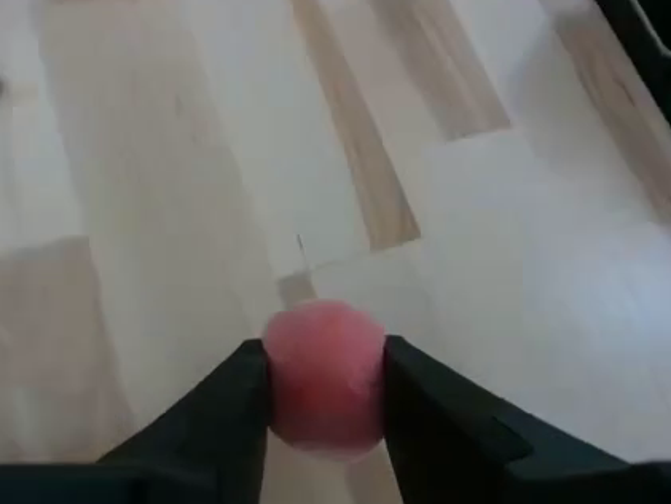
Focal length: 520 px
Judging by eye, point (271, 16) is 16 cm from the camera.
The range from the camera to point (574, 396) is 14 cm.
Along the camera's viewing axis, point (364, 200) is 15 cm out.
Relative to the camera, point (427, 487) sits at a depth of 8 cm.
